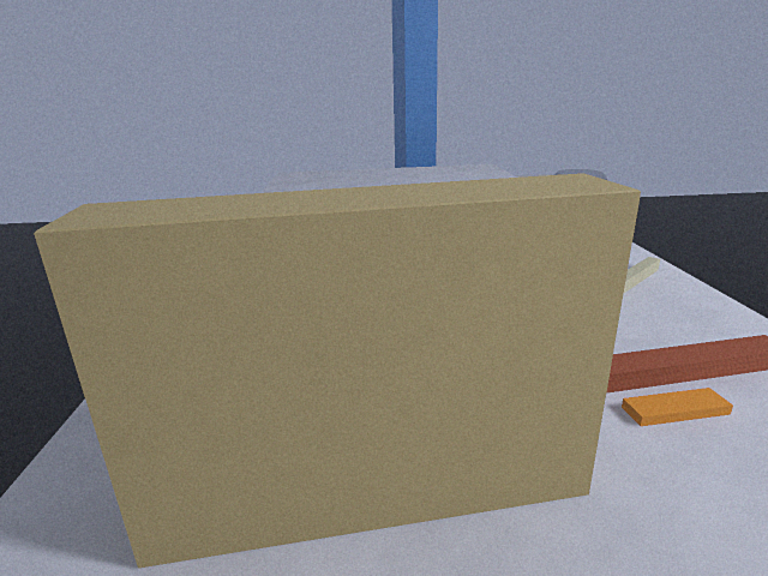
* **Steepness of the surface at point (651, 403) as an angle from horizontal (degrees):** 0
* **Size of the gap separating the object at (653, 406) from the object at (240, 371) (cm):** 6.8
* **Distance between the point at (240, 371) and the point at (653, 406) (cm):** 29.0
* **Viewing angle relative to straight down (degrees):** 68
